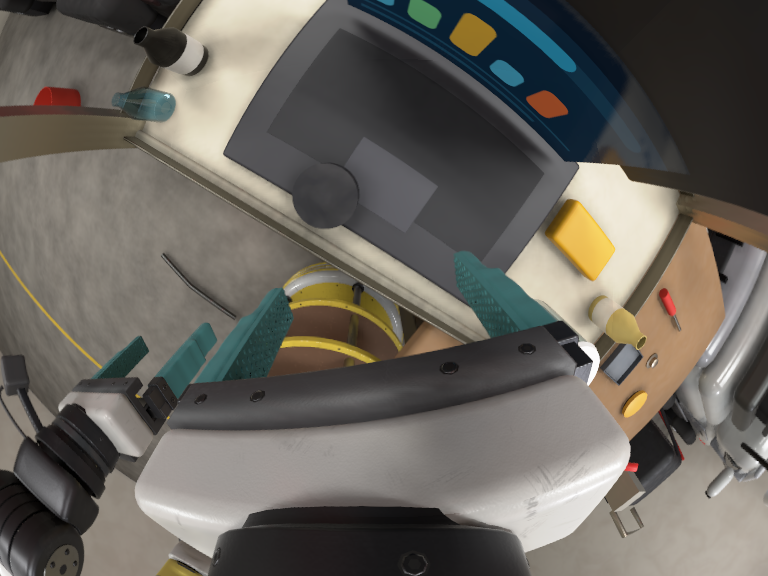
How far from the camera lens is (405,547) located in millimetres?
26

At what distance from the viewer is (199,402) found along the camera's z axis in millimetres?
68

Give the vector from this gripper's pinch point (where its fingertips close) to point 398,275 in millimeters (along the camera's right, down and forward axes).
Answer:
(31, -19, 262)

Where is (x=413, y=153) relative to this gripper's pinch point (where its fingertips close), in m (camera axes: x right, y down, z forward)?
(0.048, -0.177, 0.171)

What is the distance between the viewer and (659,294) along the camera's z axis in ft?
1.62

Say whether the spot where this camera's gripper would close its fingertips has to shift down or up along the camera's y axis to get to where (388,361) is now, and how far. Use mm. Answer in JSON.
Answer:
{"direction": "down", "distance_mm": 20}

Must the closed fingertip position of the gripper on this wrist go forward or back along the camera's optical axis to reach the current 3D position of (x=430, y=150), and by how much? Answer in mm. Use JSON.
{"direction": "forward", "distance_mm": 170}

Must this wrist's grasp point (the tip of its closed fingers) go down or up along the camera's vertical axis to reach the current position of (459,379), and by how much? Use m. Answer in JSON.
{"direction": "down", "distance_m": 0.022}

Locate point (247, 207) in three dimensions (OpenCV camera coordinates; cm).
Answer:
(-19.3, -11.4, 37.1)

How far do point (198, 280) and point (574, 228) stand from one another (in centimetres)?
156.3

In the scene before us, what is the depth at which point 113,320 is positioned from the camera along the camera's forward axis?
1.38 meters

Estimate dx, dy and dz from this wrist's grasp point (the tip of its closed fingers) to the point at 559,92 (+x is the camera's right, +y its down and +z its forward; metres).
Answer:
(0.184, -0.194, 0.023)

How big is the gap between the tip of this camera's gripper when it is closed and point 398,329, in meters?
1.05

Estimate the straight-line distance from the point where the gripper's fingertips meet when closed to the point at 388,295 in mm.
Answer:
232

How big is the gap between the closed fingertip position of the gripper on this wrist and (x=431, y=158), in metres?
0.26

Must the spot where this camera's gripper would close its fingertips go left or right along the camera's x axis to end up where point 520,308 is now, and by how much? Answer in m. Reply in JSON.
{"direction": "right", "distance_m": 0.061}

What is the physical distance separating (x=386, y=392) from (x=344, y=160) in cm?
35.5

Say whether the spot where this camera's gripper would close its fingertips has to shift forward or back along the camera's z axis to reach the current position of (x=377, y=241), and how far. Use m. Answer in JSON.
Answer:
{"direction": "forward", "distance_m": 0.218}

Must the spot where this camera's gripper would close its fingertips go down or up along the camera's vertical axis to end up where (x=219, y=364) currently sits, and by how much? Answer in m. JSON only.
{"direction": "down", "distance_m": 0.033}

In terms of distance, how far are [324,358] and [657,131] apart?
0.73m
